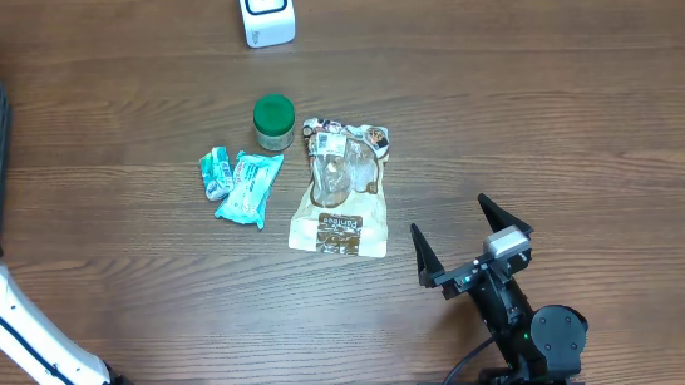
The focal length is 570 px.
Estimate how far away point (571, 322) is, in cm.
59.0
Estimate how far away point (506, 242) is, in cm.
73.4
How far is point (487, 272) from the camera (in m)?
0.678
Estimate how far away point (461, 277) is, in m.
0.677
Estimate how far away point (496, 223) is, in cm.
74.1
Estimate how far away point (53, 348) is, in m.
0.633
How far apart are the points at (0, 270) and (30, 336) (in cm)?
7.9
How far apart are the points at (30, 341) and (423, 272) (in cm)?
47.0
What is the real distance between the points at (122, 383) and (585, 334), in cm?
52.6
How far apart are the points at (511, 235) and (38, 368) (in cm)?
57.3
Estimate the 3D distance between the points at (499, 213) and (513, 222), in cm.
2.0
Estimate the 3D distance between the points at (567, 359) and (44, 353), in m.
0.551
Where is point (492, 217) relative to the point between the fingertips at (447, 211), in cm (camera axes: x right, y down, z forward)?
5.9, 0.8, 0.1
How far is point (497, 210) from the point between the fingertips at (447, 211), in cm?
6.1
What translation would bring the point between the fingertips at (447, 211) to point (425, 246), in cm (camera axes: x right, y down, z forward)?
-3.6, 4.1, -3.3
